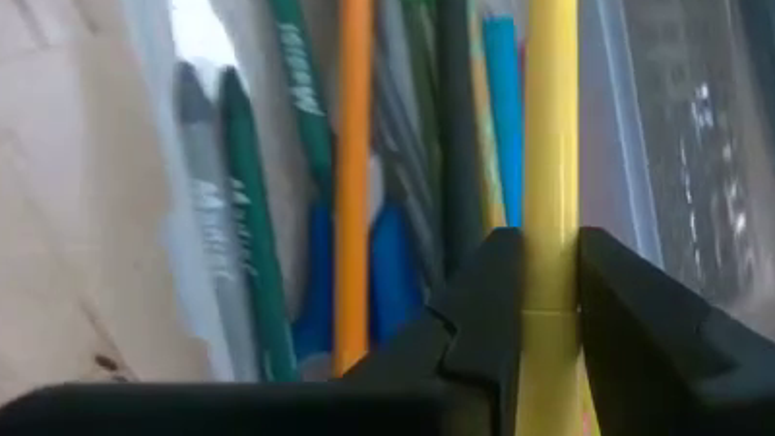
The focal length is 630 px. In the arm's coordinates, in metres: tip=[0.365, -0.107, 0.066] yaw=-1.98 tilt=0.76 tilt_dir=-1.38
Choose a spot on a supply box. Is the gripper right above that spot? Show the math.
Supply box: at (442, 84)
Spot straight below the gripper: (357, 222)
Gap right in the picture ≈ 0.023 m
Gap up in the picture ≈ 0.037 m
Picture right, in the arm's axes = (cos(yaw), sin(yaw)) = (cos(-1.98), sin(-1.98)) = (-0.398, -0.917)
Picture up, in the arm's axes = (-sin(yaw), cos(yaw)) = (0.917, -0.398)
Move = gap right × picture right + gap up × picture up = 0.023 × (-0.398, -0.917) + 0.037 × (0.917, -0.398) = (0.025, -0.036) m
Goal = tip + move = (0.365, -0.107) + (0.025, -0.036) = (0.390, -0.143) m
Distance to move = √(0.025² + (-0.036)²) = 0.044 m
Lined up (within 0.02 m)? 0.044 ≥ 0.02, so no
